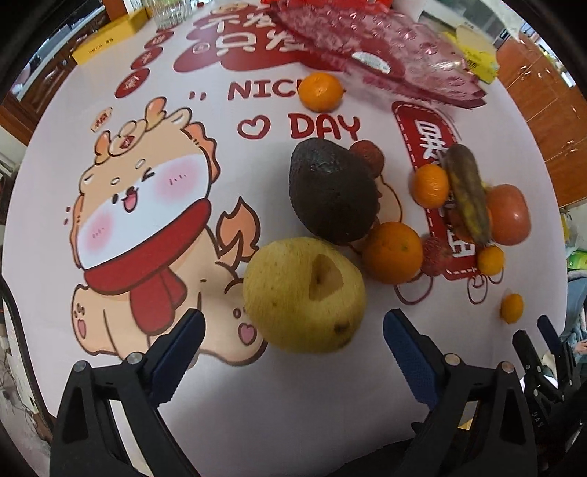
required jaw opening for the yellow pear = 6.5 cm
depth to the yellow pear = 10.6 cm
